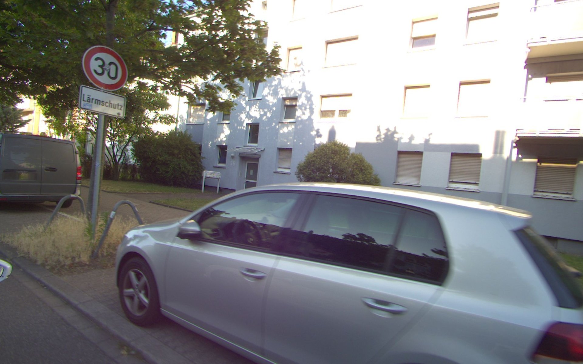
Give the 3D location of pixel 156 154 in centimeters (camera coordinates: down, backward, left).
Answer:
(-212, -1842, 840)

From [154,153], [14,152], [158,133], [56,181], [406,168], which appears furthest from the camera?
[158,133]

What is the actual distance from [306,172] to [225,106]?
5750 mm

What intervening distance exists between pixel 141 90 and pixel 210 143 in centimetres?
1290

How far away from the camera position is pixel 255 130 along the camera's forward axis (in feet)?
64.6

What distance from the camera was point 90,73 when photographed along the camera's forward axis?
4204 mm

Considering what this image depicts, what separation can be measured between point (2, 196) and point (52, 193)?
3.07 ft

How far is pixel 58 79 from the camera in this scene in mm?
9933

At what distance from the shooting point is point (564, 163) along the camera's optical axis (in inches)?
405

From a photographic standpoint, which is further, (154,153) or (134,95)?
(154,153)

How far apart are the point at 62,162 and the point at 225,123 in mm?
12799

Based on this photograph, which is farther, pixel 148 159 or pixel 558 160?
pixel 148 159

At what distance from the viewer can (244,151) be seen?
1827 centimetres

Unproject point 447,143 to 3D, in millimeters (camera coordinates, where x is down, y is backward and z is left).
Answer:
(-1824, -12022, -6191)

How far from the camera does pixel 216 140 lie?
1981 cm

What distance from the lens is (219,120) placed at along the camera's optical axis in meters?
19.8

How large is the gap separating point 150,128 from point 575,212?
855 inches

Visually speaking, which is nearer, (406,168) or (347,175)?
(347,175)

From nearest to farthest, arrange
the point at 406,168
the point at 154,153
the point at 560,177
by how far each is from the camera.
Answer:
the point at 560,177
the point at 406,168
the point at 154,153

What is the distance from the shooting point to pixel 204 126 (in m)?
20.5

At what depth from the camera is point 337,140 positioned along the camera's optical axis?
15125mm

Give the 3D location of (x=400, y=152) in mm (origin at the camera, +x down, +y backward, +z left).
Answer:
(-1596, -13229, -4741)

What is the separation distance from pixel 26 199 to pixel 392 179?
1231 cm
